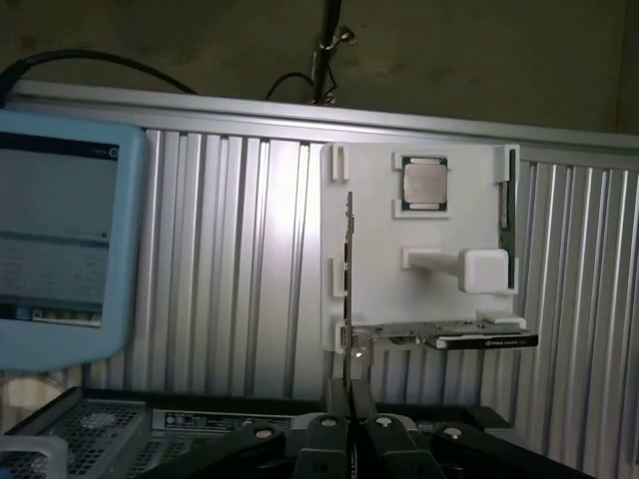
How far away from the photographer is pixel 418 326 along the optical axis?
0.36m

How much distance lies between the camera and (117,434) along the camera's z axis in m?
0.32

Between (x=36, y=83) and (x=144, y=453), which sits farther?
(x=36, y=83)

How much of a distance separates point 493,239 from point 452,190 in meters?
0.07

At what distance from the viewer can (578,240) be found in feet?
1.36

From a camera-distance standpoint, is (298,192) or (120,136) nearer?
(120,136)

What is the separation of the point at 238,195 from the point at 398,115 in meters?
0.18

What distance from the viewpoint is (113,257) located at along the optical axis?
1.125 ft

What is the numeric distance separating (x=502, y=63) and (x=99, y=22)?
4.246 feet

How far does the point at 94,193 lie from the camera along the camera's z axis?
1.137 feet

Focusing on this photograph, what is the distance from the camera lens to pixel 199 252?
38.7 centimetres

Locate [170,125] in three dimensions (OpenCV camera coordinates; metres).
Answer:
(-0.145, -0.116, 0.383)

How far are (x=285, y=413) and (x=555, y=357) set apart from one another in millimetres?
290

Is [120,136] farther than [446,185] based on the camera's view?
No

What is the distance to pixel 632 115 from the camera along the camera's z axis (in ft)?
4.18

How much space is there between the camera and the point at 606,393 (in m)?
0.42

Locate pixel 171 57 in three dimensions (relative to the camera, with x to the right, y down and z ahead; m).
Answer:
(-0.458, -0.581, 1.212)

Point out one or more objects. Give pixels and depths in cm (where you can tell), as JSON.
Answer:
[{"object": "ram", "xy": [512, 215], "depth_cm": 37.7}, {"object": "square silver processor chip", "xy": [424, 179], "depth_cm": 37.9}, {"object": "thin edge-on card", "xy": [348, 258]}, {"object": "black drive-like plate", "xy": [485, 340], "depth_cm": 32.6}, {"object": "rack", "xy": [439, 298], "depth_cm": 39.5}]
